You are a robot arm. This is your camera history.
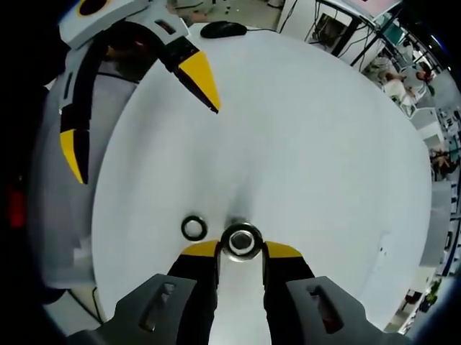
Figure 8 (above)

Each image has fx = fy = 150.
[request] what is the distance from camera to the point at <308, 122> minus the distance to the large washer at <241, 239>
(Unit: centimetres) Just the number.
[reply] 9.4
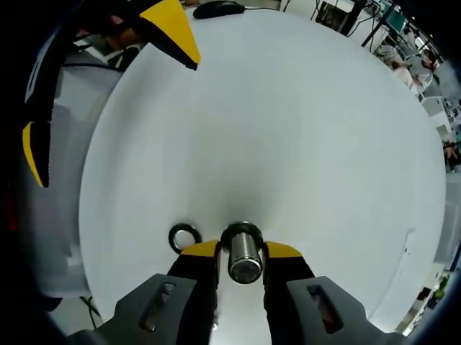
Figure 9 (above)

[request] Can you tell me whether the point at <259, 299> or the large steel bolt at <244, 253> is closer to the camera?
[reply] large steel bolt at <244, 253>
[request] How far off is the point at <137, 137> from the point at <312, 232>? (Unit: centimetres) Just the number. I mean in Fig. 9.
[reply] 21.8
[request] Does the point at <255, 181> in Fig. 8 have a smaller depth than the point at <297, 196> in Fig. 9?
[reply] no
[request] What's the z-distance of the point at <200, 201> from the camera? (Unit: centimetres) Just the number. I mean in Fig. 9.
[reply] 13.8
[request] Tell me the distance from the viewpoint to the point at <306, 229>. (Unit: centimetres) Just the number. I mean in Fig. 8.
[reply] 19.1
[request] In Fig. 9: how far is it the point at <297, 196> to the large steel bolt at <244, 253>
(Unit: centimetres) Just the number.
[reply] 8.3
